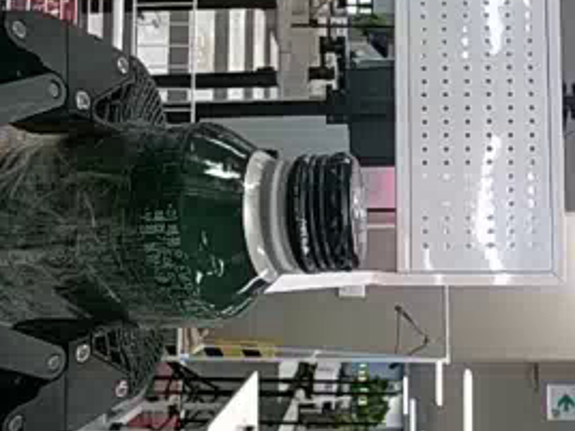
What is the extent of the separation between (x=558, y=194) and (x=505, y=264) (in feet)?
0.335

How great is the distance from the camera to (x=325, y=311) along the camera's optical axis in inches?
85.05

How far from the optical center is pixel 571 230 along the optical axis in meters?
2.030

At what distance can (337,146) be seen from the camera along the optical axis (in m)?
2.267

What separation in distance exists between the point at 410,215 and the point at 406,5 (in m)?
0.251

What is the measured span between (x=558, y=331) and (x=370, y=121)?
4.542ft

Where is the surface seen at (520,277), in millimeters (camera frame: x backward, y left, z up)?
(-503, -264, -70)

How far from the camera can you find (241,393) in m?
1.535

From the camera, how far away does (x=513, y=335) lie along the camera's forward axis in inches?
80.20

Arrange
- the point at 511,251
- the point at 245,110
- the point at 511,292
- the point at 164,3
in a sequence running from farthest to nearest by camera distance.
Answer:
the point at 511,292 → the point at 164,3 → the point at 245,110 → the point at 511,251

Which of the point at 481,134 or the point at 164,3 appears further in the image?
the point at 164,3

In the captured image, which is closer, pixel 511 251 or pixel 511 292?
pixel 511 251

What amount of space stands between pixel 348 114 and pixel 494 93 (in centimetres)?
95.7

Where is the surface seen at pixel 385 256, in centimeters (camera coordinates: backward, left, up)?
(-213.0, -45.7, -18.9)

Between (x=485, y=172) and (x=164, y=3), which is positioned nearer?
(x=485, y=172)

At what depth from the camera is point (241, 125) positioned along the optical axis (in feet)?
7.753

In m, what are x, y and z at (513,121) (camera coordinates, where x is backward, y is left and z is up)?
(-0.517, -0.263, 0.110)

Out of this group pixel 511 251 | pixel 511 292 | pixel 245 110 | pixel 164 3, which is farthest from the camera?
pixel 511 292

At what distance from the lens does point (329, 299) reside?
2164 mm

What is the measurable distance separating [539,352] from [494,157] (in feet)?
6.183

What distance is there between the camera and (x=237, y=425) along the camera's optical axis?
1477mm

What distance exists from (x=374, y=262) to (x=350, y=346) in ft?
1.314

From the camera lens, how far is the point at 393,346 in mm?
2082
